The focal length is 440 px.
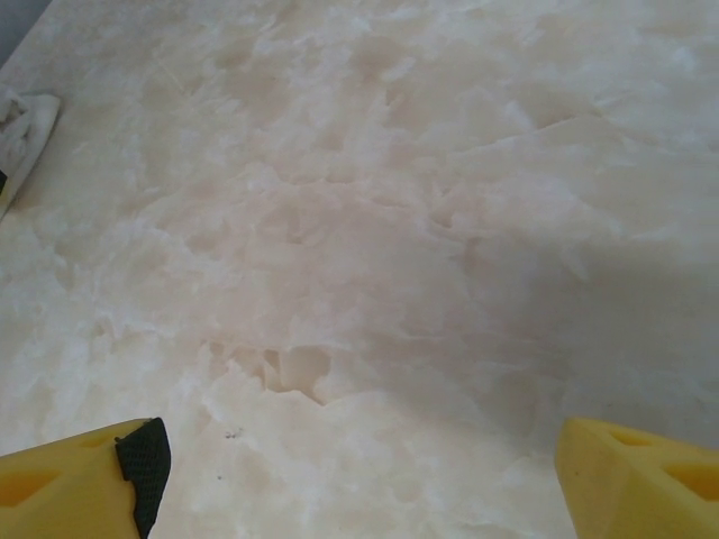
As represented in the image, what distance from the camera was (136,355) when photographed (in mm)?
265

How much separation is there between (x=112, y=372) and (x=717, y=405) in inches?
11.86

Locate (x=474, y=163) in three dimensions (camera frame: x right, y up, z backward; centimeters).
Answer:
(6.3, 6.1, -24.3)

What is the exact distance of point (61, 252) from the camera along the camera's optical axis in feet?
1.086

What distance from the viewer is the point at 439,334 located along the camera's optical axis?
0.689 feet

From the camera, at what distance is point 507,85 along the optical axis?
0.843ft

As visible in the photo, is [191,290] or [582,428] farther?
[191,290]

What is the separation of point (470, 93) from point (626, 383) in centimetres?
18.0

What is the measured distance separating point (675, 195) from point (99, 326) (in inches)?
13.10

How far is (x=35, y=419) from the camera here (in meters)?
0.270

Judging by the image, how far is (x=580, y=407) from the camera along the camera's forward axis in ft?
0.584

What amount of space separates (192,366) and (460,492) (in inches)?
6.16

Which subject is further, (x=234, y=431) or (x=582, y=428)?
(x=234, y=431)

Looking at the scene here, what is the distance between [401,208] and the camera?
24.6 centimetres

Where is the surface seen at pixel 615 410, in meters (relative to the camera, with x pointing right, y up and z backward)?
(0.101, -0.054, -0.174)

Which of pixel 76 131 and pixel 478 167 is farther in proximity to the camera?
pixel 76 131

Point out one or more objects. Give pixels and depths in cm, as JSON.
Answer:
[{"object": "white t-shirt", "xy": [23, 124], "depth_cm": 42.2}]

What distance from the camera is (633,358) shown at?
179 mm
